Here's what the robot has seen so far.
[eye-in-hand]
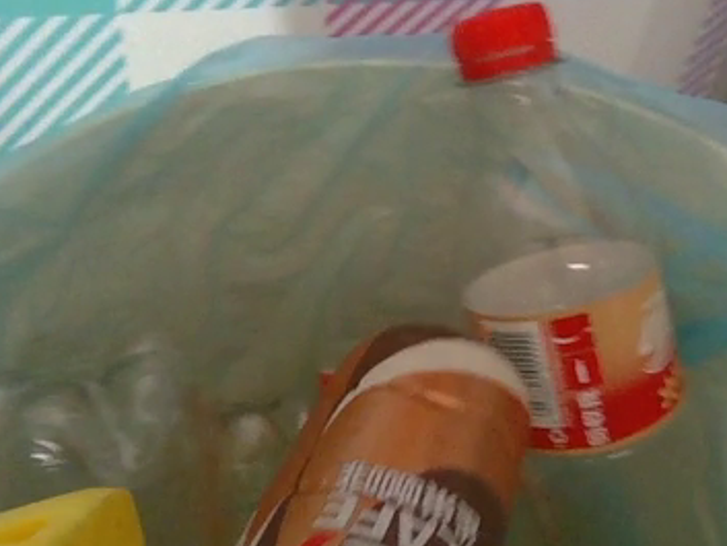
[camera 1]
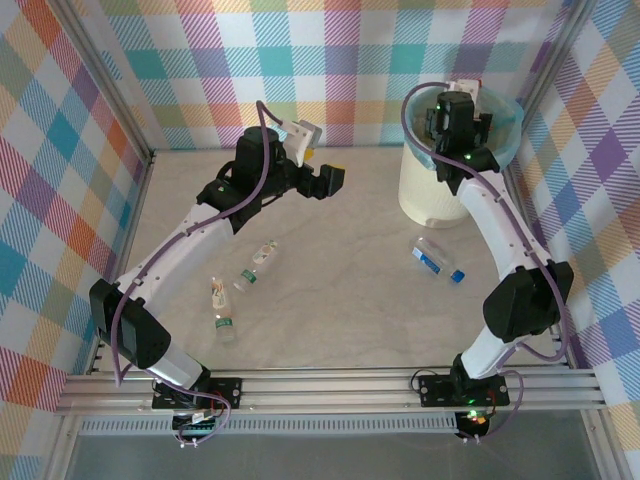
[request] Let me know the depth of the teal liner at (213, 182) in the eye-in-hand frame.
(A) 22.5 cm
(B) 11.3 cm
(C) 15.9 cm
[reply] (A) 22.5 cm
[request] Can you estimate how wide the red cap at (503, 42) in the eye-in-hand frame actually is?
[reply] 1.9 cm
